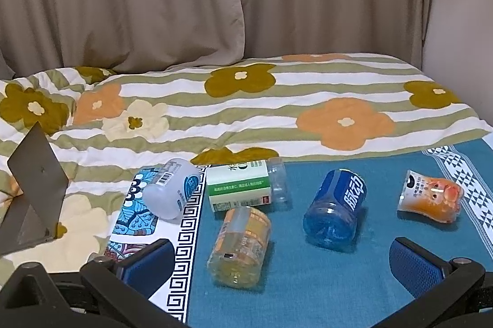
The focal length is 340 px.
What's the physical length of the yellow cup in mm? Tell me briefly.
I make the yellow cup about 97 millimeters.
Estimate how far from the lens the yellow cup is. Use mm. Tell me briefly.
Looks like 357 millimeters.
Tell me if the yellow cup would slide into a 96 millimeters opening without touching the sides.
yes
